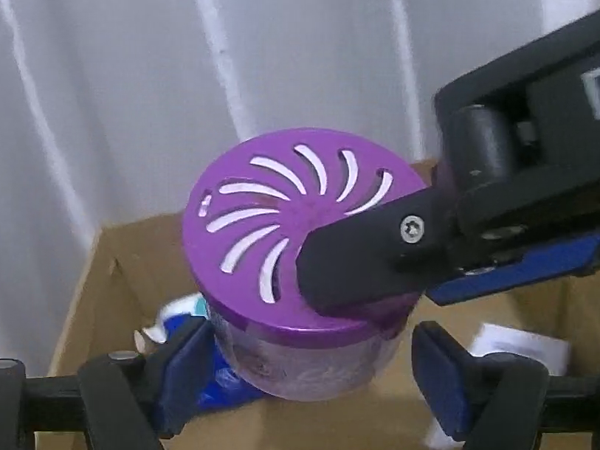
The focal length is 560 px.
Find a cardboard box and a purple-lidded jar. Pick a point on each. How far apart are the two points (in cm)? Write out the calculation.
Cardboard box: pixel (363, 436), depth ~ 31.0 cm
Purple-lidded jar: pixel (277, 186), depth ~ 13.5 cm
Gap across the image ~ 14.9 cm
Depth gap = 31.0 - 13.5 = 17.5 cm
Distance = sqrt(gap across the image**2 + depth gap**2) = sqrt(14.9**2 + 17.5**2) = 23.0 cm
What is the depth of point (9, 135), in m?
0.477
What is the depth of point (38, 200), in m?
0.514
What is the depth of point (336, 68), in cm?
46.2
